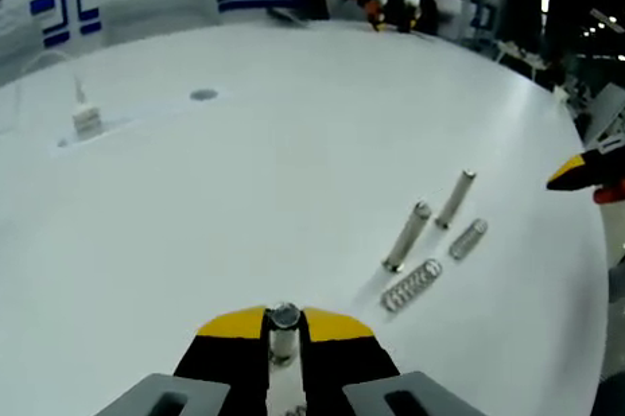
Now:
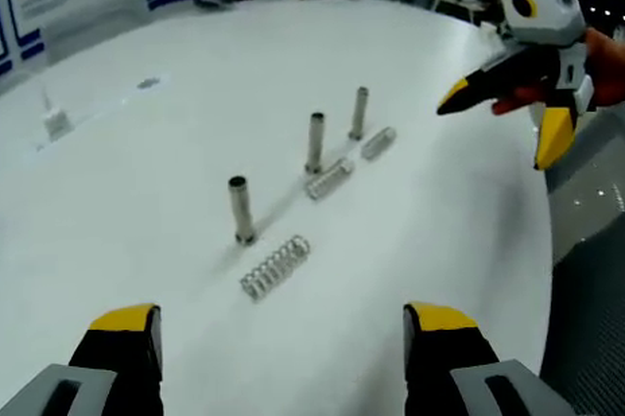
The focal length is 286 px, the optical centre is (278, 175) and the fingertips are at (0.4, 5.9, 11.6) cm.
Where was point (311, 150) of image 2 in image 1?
[398, 246]
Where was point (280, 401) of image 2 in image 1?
out of view
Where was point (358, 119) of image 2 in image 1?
[453, 206]
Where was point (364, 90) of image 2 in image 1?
[468, 177]
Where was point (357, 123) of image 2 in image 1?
[450, 210]
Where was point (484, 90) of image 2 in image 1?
[595, 174]
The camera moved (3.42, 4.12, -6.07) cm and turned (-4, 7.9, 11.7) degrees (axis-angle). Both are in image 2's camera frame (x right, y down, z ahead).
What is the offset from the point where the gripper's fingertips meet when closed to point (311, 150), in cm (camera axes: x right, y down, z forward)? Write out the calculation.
Same point in image 1: (398, 246)
Lens distortion: too large to triangulate
Depth by eye ≈ 24.5 cm
Right of the camera = (x - centre x) × depth / focal length = (311 - 278) × 24.5 / 286 = 2.8 cm
Down from the camera = (y - centre y) × depth / focal length = (150 - 175) × 24.5 / 286 = -2.1 cm
From the fingertips = (right, down, depth) - fingertips = (2.8, -2.1, 24.5) - (0.4, 5.9, 11.6) = (2.4, -8.0, 12.9) cm
Between the fingers? no
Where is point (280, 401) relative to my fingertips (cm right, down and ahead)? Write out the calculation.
Same point in image 1: out of view, so can't triangulate
Depth by eye ≈ 12.2 cm
Right of the camera ≈ 0.2 cm
Down from the camera ≈ 12.6 cm
From the fingertips = (right, down, depth) - fingertips = (0.2, 12.6, 12.2) - (0.4, 5.9, 11.6) = (-0.2, 6.7, 0.6) cm
Between the fingers? no
